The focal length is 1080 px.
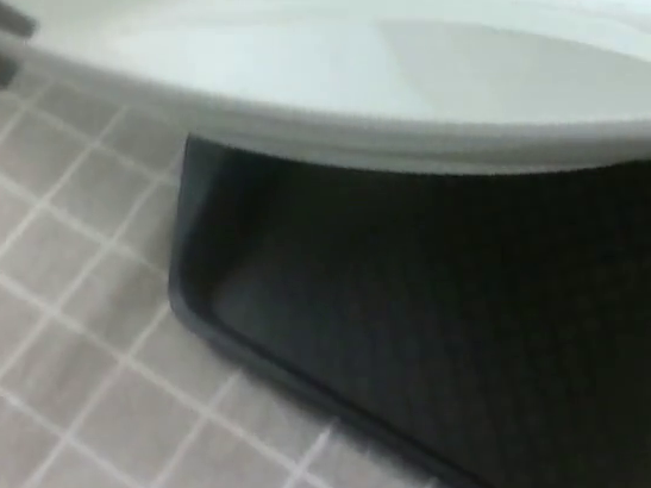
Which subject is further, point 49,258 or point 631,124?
point 49,258

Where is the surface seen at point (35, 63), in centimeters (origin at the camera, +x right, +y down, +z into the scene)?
(-7.3, -4.6, 28.0)

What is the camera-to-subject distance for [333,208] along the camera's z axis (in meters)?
0.483

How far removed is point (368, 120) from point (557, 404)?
17.6 centimetres

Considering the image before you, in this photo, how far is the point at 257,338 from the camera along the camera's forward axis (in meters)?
0.463

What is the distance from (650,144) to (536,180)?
5.50 inches

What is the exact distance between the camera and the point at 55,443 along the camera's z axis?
466 millimetres

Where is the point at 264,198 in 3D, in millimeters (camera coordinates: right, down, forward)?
(-27, -21, 494)

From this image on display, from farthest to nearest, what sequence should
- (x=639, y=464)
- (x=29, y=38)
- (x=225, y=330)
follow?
(x=225, y=330)
(x=639, y=464)
(x=29, y=38)

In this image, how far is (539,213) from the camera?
45.8 centimetres

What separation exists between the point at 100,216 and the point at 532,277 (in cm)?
20.7

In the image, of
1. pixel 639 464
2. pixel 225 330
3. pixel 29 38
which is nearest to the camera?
pixel 29 38

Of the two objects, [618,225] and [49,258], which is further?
[49,258]

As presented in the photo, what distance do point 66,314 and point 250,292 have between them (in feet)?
0.283

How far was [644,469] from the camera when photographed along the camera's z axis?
0.396 metres

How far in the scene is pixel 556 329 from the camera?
43.1 cm

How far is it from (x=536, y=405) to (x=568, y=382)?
0.051 ft

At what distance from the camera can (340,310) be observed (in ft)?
1.506

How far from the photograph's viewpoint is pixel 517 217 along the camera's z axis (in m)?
0.459

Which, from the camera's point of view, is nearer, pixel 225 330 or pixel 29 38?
pixel 29 38

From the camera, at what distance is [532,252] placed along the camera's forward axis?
0.449 m

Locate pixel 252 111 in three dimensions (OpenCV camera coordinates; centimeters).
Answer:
(-1.9, -3.5, 28.7)

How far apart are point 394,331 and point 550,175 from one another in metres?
0.097
